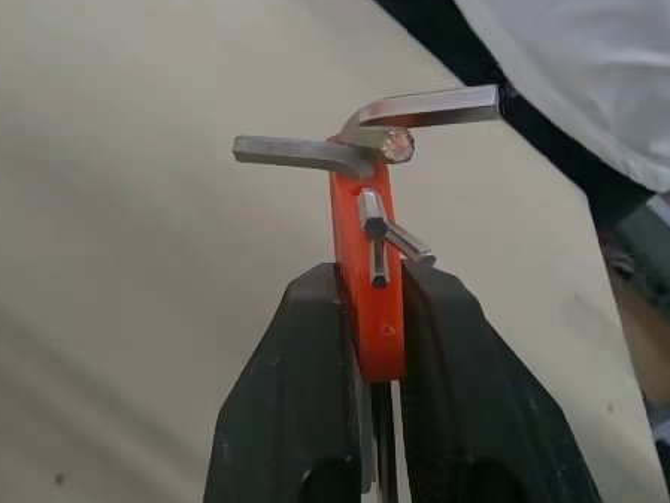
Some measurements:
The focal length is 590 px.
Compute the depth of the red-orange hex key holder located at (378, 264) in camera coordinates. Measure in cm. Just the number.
7.9
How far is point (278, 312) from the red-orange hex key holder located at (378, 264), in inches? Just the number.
0.6
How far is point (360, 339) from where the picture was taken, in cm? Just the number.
8.0
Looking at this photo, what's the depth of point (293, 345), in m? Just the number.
0.072
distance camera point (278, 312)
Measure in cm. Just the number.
8.2
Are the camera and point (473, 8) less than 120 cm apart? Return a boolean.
True
